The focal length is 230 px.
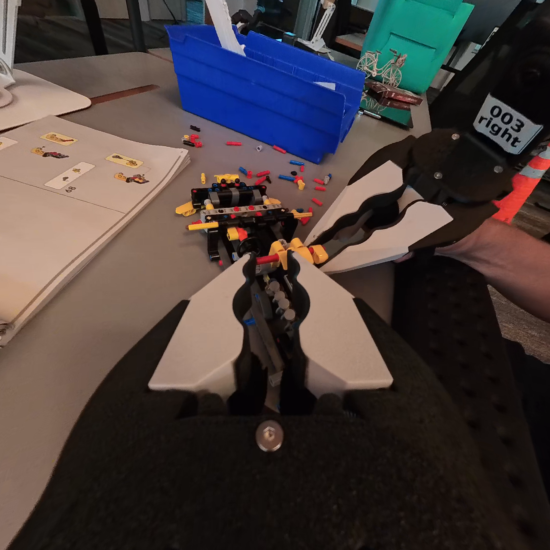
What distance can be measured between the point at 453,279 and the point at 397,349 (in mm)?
232

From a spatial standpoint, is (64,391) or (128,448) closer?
(128,448)

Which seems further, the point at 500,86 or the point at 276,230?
the point at 276,230

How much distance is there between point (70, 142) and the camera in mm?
284

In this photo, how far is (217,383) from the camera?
66 mm

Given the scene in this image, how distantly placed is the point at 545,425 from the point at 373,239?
0.31 m

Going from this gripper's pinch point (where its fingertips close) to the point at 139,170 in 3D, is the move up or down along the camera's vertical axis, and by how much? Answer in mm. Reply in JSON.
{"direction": "up", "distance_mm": 112}

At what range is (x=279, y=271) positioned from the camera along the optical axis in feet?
0.59

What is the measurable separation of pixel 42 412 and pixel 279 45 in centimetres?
63.2

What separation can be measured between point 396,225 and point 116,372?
17.7 centimetres

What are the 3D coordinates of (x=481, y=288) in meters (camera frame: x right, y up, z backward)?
(0.225, -0.014, -0.251)

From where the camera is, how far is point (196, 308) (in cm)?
8.9

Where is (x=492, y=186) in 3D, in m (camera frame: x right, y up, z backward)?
(0.154, 0.063, -0.163)

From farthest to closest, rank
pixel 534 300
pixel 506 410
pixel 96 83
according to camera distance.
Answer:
pixel 96 83 > pixel 534 300 > pixel 506 410

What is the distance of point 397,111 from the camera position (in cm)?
71.2

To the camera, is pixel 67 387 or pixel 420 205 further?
pixel 420 205

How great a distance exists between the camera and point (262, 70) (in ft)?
1.05

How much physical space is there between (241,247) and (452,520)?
0.18 meters

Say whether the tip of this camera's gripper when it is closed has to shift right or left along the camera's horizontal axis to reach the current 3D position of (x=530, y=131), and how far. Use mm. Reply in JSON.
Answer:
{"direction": "right", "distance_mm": 158}

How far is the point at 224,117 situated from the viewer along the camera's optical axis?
1.292ft

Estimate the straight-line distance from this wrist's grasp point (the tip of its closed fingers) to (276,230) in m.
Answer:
0.08

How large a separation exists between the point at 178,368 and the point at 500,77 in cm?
22.8

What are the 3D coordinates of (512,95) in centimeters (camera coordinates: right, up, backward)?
(14.1, 10.7, -13.7)

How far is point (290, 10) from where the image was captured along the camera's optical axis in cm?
499.9

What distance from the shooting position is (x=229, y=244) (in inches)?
8.57

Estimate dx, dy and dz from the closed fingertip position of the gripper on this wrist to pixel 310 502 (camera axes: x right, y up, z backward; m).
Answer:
(0.006, -0.055, 0.112)

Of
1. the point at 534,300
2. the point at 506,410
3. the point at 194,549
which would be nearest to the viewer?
the point at 194,549
